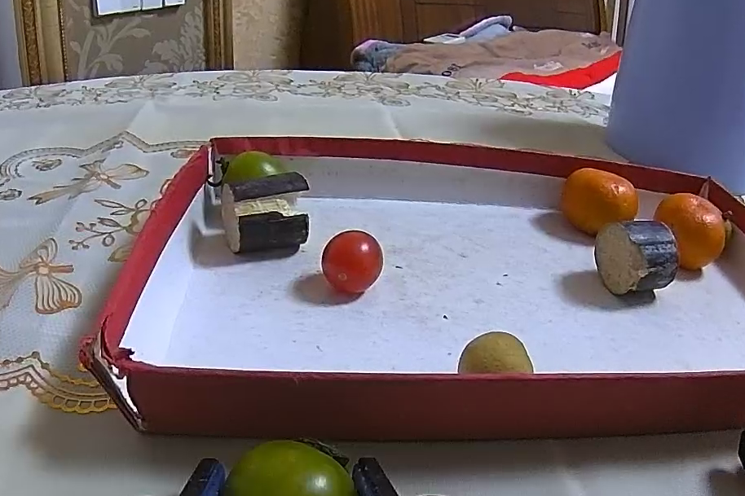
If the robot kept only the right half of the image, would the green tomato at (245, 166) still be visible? no
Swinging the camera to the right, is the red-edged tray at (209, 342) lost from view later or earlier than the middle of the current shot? earlier
